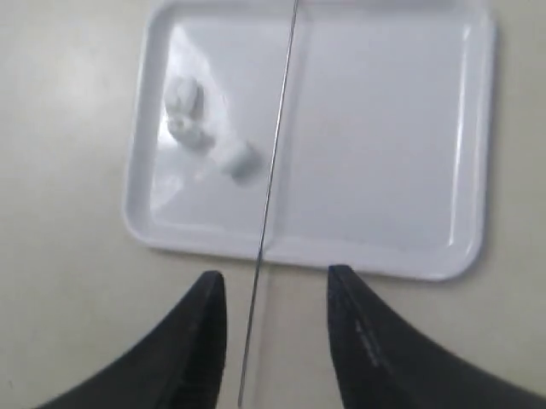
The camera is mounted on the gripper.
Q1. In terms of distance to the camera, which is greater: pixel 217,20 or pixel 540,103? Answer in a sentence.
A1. Of pixel 217,20 and pixel 540,103, the one farther from the camera is pixel 217,20.

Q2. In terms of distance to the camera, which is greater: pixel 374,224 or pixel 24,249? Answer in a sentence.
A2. Of pixel 374,224 and pixel 24,249, the one farther from the camera is pixel 24,249.

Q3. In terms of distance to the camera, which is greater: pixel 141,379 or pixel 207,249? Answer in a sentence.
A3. Of pixel 141,379 and pixel 207,249, the one farther from the camera is pixel 207,249.

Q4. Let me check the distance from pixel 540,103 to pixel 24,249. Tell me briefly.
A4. Straight-line distance, pixel 540,103 to pixel 24,249: 41.7 centimeters.

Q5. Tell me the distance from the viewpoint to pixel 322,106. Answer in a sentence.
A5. The camera is separated from pixel 322,106 by 32.3 centimeters.

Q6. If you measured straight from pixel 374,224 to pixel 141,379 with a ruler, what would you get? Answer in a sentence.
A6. Taking depth into account, pixel 374,224 and pixel 141,379 are 25.4 centimeters apart.

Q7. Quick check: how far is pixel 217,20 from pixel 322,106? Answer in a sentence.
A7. Pixel 217,20 and pixel 322,106 are 11.8 centimeters apart.

